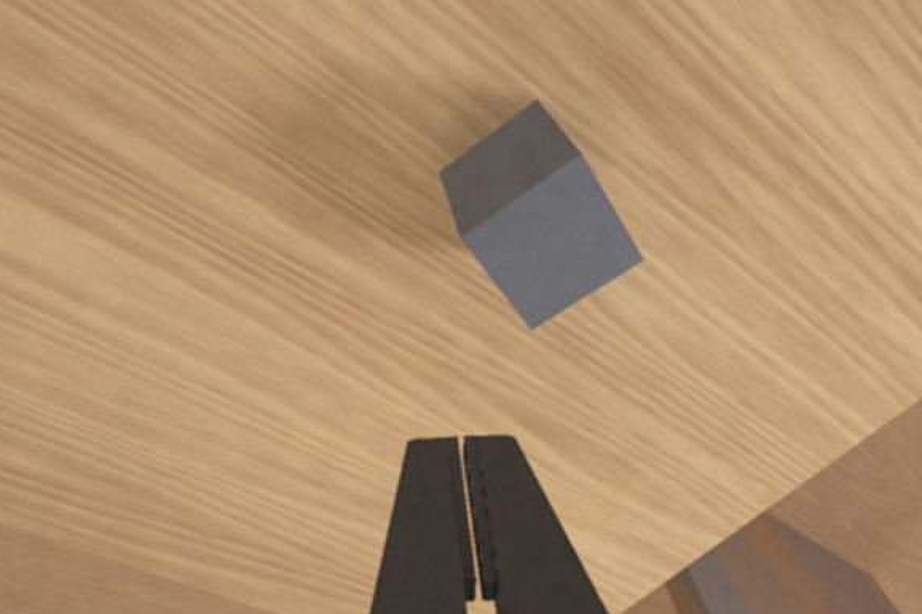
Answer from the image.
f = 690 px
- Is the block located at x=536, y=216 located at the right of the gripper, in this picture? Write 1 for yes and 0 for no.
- 1
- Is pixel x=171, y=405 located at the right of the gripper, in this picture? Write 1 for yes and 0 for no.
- 0
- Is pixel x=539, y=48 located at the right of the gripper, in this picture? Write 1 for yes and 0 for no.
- 1
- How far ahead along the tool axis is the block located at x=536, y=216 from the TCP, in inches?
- roughly 4.1 in
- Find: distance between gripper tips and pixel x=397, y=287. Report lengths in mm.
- roughly 168 mm
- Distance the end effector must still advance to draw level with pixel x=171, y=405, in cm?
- roughly 14.9 cm
